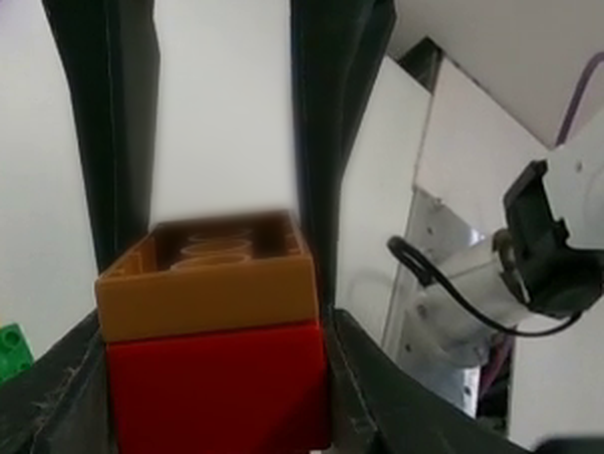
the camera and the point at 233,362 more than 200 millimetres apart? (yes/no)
no
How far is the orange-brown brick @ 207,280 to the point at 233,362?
approx. 13 millimetres
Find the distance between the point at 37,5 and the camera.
approx. 504 millimetres
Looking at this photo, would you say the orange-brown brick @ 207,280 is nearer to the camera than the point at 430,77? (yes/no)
yes
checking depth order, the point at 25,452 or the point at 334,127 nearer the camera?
the point at 25,452
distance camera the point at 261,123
approx. 591 millimetres
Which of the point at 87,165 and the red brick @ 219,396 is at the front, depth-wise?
the red brick @ 219,396
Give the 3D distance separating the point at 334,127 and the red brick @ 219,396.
approx. 50 millimetres
